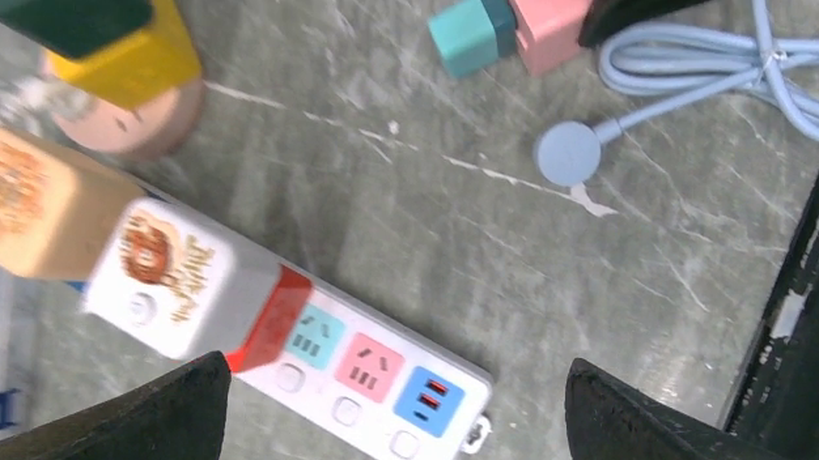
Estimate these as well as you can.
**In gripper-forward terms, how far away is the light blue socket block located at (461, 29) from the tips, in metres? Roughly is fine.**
0.23 metres

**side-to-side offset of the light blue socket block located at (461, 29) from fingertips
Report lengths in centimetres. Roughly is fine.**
right by 3 centimetres

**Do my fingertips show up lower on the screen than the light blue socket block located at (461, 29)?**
yes

